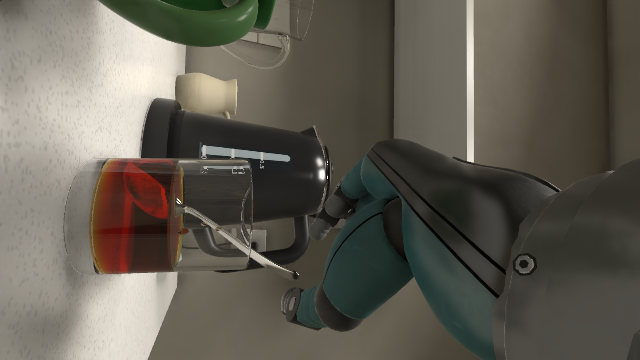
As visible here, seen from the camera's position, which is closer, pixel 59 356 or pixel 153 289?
pixel 59 356

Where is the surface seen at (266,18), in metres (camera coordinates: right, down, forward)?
(-0.028, -0.085, 0.141)

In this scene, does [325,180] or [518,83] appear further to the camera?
[518,83]

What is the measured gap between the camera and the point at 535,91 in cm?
100.5

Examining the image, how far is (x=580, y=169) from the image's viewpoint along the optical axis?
109.7cm

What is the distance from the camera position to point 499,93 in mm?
933

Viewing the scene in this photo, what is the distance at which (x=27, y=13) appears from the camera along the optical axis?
0.105 metres

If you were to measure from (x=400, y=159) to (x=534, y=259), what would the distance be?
6.1 cm

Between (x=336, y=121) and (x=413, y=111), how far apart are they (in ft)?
0.654

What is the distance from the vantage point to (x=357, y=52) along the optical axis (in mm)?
731

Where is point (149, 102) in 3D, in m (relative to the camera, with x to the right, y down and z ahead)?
(-0.186, -0.085, 0.292)

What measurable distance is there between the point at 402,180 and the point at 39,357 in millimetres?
175

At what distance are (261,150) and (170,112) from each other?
0.104m

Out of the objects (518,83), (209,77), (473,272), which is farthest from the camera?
(518,83)

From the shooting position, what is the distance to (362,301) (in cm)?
9.5

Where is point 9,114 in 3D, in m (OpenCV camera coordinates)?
(-0.113, -0.024, 0.097)

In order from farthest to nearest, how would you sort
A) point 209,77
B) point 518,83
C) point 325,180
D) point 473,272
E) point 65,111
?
point 518,83
point 209,77
point 325,180
point 65,111
point 473,272

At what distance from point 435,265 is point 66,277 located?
7.02 inches

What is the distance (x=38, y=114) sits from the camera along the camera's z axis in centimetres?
11.3

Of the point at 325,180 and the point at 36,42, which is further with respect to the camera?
the point at 325,180

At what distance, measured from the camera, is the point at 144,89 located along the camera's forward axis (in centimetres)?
27.1

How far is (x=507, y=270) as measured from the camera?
52mm

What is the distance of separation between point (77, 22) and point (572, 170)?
4.857 feet
